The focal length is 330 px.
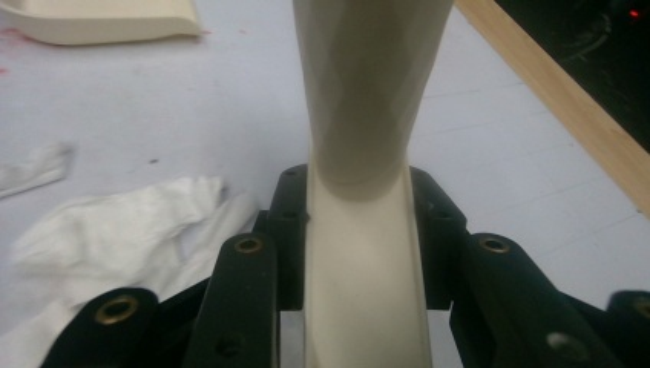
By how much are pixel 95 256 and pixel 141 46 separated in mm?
132

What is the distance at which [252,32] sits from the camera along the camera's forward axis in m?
0.23

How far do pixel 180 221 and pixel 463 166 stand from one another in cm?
16.1

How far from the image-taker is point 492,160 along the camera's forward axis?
211 mm

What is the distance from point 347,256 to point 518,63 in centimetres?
30.8

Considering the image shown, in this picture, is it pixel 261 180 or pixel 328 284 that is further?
pixel 261 180

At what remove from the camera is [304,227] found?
0.271ft

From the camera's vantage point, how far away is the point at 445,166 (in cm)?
19.9

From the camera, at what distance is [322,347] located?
2.73 inches

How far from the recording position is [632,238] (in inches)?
7.87

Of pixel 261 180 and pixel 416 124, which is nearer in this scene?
pixel 261 180

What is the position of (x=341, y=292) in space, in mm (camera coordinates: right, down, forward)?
(4, 25, 76)

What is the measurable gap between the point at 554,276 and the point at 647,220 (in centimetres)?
9.7

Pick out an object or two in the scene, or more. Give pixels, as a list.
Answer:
- small brush (367, 144)

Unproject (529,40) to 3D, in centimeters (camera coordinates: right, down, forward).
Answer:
(21.3, -14.9, 34.3)

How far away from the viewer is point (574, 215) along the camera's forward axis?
20.0 centimetres

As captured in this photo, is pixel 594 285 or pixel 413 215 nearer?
pixel 413 215

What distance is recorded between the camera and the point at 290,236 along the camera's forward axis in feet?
0.26
